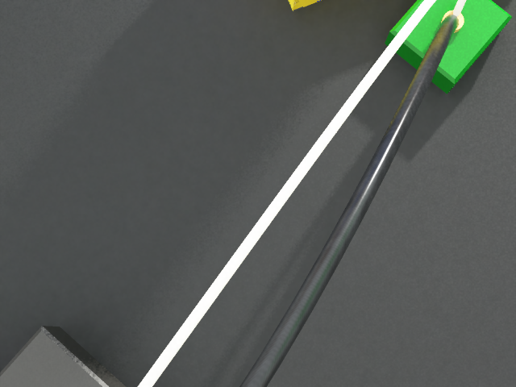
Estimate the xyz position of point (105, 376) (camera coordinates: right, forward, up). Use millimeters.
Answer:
(-87, 491, -105)

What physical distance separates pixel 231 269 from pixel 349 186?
0.204 meters

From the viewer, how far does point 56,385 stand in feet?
1.549

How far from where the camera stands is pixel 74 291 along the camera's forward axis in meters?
0.527

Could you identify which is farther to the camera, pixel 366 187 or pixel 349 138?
pixel 349 138

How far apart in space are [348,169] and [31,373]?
8.82 inches

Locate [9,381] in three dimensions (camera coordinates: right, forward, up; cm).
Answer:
(-13.7, 47.2, -10.3)

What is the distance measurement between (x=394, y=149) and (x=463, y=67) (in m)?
0.155

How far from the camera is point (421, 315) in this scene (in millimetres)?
524

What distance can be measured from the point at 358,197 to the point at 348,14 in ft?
0.716

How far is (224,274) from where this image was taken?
0.348 m

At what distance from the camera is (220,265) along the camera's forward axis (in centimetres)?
53.0

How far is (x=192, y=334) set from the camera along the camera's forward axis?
0.523m

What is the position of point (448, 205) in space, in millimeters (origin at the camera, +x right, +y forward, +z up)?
(119, 535, -7)

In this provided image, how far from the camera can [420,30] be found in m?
0.528

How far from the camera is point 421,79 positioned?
1.405 ft

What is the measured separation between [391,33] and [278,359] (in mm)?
264

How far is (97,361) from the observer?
0.518 meters

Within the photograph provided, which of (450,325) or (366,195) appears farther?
(450,325)

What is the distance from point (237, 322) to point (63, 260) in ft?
0.373
